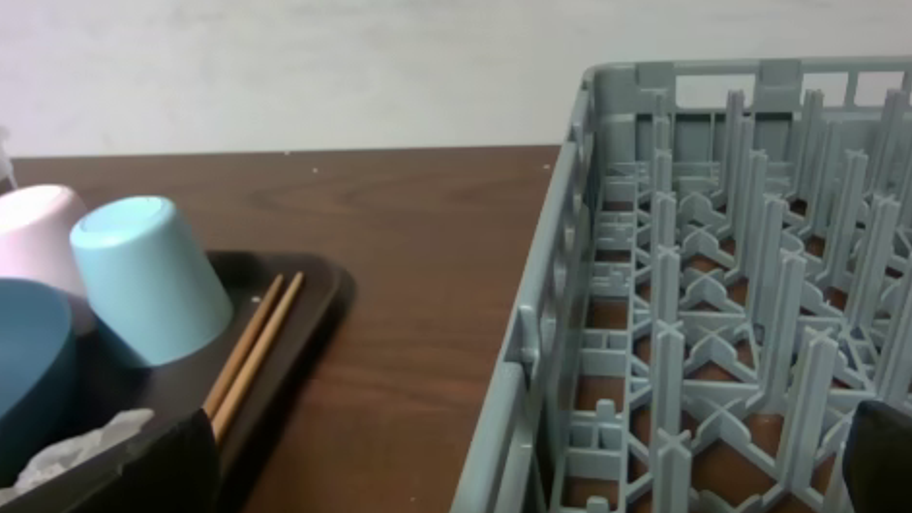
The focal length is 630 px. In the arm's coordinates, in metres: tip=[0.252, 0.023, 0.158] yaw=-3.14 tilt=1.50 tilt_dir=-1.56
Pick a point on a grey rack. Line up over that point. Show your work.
Grey rack: pixel (787, 310)
Spot straight below the gripper: below the picture
Gap right in the picture ≈ 0.107 m
Gap up in the picture ≈ 0.166 m
Picture right, in the arm's axes = (cos(yaw), sin(yaw)) = (cos(-3.14), sin(-3.14)) = (-1.000, -0.002)
Picture up, in the arm's axes = (-sin(yaw), cos(yaw)) = (0.002, -1.000)
Move = gap right × picture right + gap up × picture up = 0.107 × (-1.000, -0.002) + 0.166 × (0.002, -1.000) = (-0.107, -0.166) m
Goal = tip + move = (0.252, 0.023) + (-0.107, -0.166) = (0.145, -0.143) m
Distance to move = √((-0.107)² + (-0.166)²) = 0.197 m
Lined up to begin with (within 0.02 m)? 0.197 ≥ 0.02, so no
